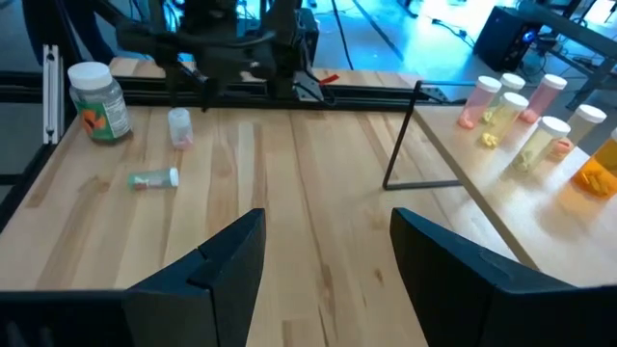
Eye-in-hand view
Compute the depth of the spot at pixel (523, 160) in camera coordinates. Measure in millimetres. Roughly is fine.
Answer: 334 mm
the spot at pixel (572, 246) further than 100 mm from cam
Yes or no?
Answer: Yes
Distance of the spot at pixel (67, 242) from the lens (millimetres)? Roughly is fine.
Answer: 366 mm
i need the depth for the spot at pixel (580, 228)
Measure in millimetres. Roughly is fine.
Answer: 292 mm
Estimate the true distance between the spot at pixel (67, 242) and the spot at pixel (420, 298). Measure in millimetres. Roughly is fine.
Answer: 423 mm
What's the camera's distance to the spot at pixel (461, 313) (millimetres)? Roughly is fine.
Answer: 69 mm
